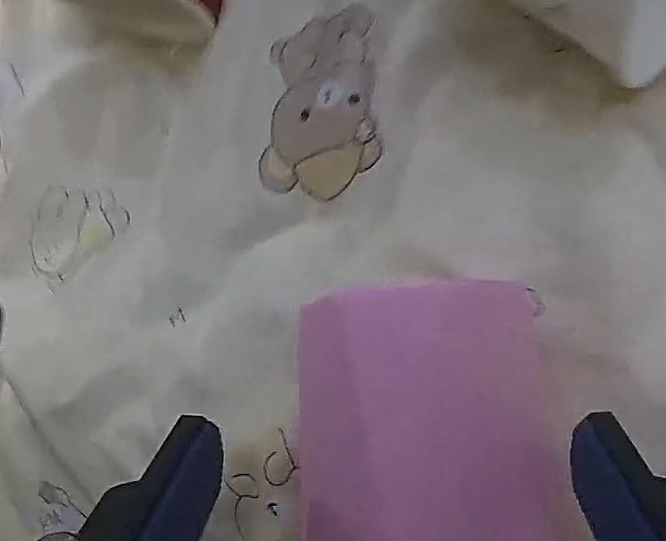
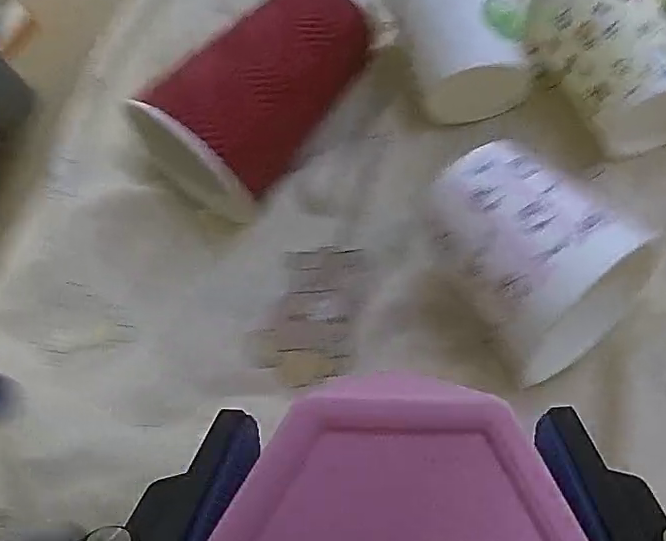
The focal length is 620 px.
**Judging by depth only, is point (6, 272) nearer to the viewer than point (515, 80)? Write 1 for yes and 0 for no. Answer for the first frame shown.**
0

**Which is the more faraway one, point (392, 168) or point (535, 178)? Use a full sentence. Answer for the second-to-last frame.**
Of point (392, 168) and point (535, 178), the one farther from the camera is point (392, 168).

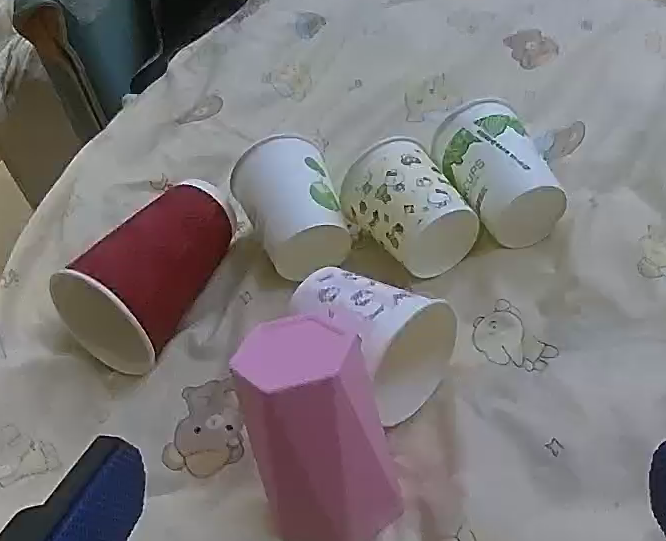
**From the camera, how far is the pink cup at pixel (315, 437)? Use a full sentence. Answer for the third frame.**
In camera coordinates, the pink cup at pixel (315, 437) has a depth of 23.5 centimetres.

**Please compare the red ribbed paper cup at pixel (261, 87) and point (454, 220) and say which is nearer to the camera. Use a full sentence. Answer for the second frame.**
Between the red ribbed paper cup at pixel (261, 87) and point (454, 220), the lens is nearest to point (454, 220).

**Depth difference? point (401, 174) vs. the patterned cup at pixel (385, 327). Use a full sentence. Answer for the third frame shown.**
The distance from the camera to point (401, 174) minus the distance to the patterned cup at pixel (385, 327) comes out to 8.4 centimetres.

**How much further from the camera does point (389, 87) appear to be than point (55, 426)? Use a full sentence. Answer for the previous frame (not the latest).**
Compared with point (55, 426), point (389, 87) is farther from the lens by 4.2 centimetres.

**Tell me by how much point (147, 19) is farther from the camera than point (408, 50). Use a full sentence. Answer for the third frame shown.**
With point (408, 50) set to zero depth, point (147, 19) sits at 12.1 centimetres.

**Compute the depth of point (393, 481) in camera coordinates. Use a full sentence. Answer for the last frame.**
The depth of point (393, 481) is 26.7 centimetres.

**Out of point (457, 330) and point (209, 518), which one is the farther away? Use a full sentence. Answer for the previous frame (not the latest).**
Of point (457, 330) and point (209, 518), the more distant from the viewpoint is point (457, 330).

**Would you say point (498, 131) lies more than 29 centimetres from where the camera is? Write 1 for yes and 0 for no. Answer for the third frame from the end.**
0

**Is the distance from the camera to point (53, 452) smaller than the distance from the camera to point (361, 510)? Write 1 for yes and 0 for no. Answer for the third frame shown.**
0

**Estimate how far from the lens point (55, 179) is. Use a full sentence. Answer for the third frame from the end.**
The camera is separated from point (55, 179) by 25.8 centimetres.

